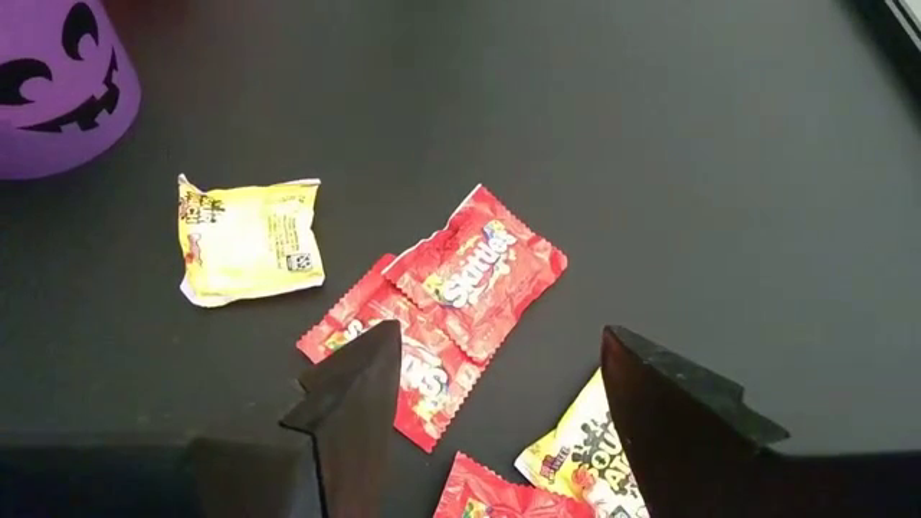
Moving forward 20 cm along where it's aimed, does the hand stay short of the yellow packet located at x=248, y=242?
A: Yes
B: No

B

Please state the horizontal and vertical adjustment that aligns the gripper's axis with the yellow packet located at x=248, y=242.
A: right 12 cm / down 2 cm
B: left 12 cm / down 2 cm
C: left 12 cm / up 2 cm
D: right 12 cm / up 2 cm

B

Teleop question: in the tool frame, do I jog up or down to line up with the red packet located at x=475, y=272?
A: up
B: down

B

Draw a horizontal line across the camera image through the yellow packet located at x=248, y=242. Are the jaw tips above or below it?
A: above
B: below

B

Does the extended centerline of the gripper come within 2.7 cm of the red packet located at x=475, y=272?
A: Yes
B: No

B

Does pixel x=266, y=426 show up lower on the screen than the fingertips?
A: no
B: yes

B

